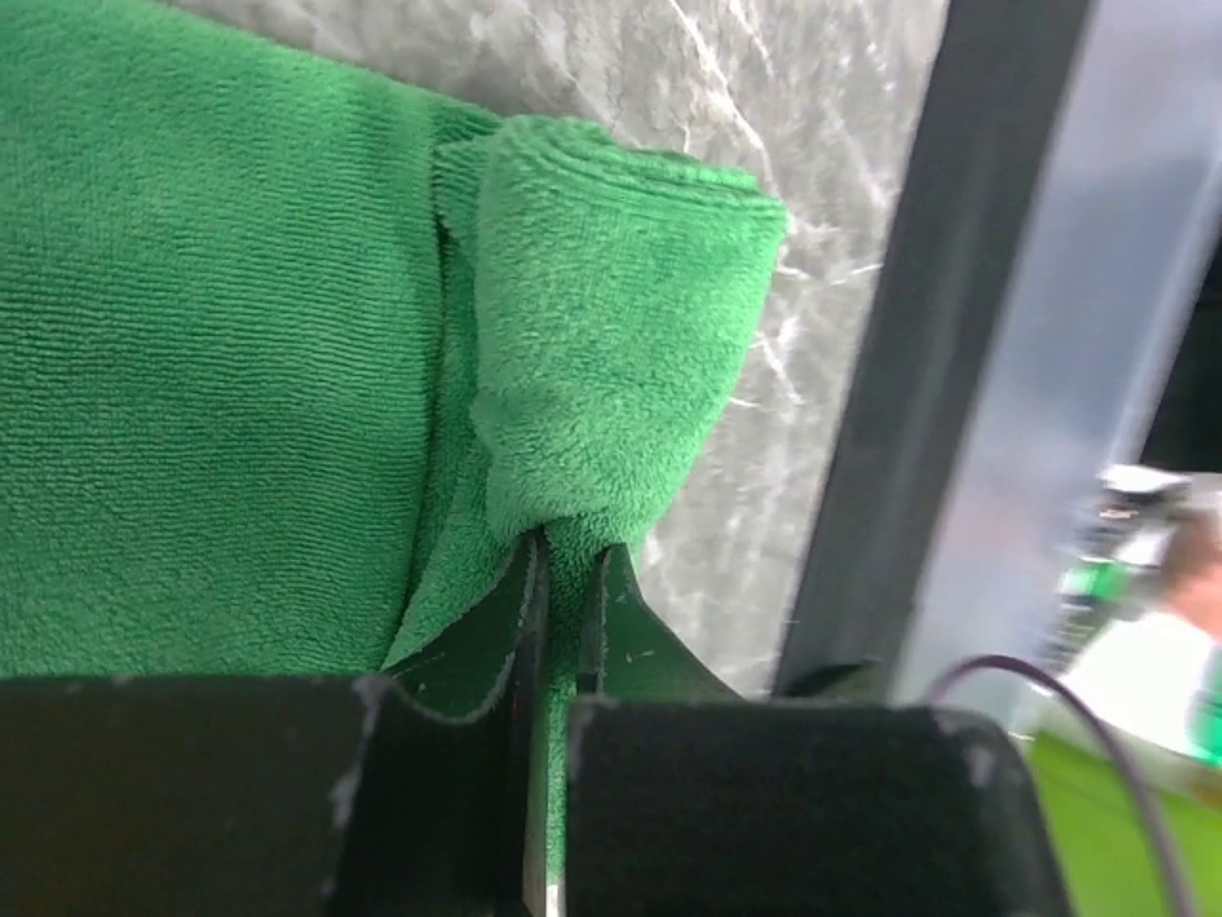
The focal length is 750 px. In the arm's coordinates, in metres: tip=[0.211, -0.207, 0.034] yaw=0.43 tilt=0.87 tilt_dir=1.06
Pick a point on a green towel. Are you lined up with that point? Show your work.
Green towel: pixel (346, 329)
Spot straight below the gripper: (506, 510)
Gap right in the picture ~ -0.032 m
Gap up in the picture ~ 0.046 m
Picture right, in the arm's axes = (cos(yaw), sin(yaw)) = (cos(0.43), sin(0.43)) = (0.909, 0.417)
Picture up, in the arm's axes = (-sin(yaw), cos(yaw)) = (-0.417, 0.909)
Move = gap right * picture right + gap up * picture up = -0.032 * (0.909, 0.417) + 0.046 * (-0.417, 0.909) = (-0.048, 0.028) m
Target = tip + move = (0.211, -0.207) + (-0.048, 0.028) = (0.163, -0.179) m
Length of the move = sqrt((-0.048)**2 + 0.028**2) = 0.056 m
Lined up (within 0.02 m)? 0.056 >= 0.02, so no
